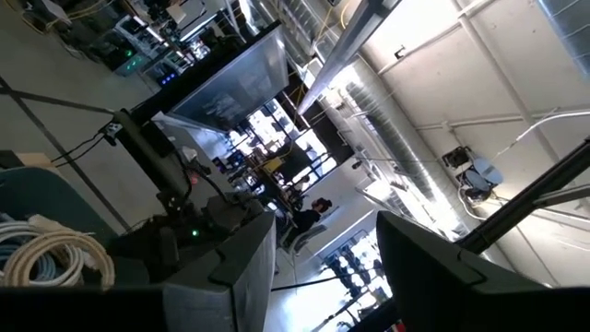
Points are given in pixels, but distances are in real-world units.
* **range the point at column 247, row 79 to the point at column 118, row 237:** 0.7 m.
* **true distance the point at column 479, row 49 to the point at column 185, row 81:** 2.6 m.
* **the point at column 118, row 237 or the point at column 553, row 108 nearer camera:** The point at column 118, row 237.
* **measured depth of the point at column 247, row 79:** 1.1 m.
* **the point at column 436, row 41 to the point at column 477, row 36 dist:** 0.5 m.
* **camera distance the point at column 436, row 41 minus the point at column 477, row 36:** 0.5 m.
